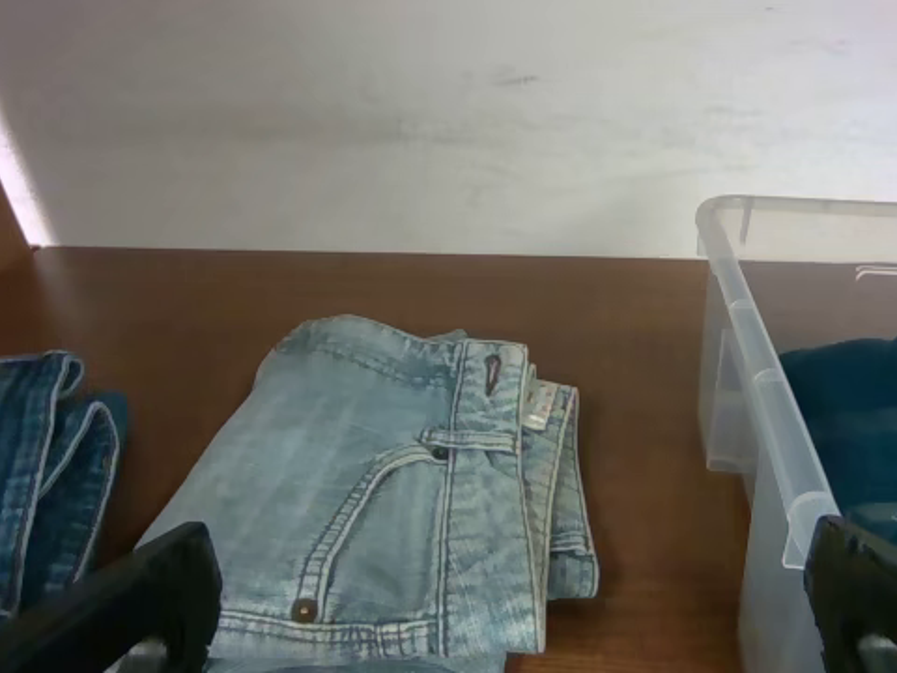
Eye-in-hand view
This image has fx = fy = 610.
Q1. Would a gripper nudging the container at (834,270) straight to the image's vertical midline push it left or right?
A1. Left.

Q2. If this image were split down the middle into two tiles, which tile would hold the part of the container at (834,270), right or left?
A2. Right.

